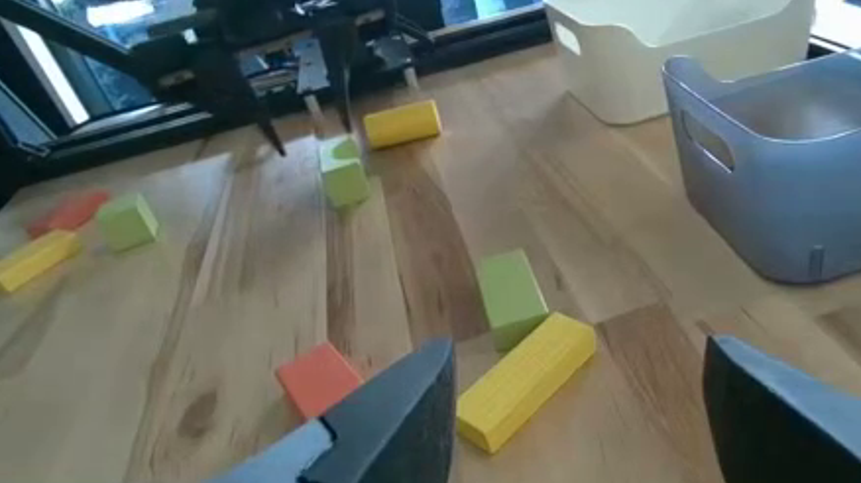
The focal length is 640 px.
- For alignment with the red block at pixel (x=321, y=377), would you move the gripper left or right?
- Left
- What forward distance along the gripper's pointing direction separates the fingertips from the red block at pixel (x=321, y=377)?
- ~16.2 cm
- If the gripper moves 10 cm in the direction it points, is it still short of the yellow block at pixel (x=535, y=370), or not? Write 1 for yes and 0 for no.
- 1
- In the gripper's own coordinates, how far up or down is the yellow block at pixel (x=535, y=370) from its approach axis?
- 9.1 cm down
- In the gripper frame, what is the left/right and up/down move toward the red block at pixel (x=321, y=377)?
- 10.7 cm left, 10.4 cm down
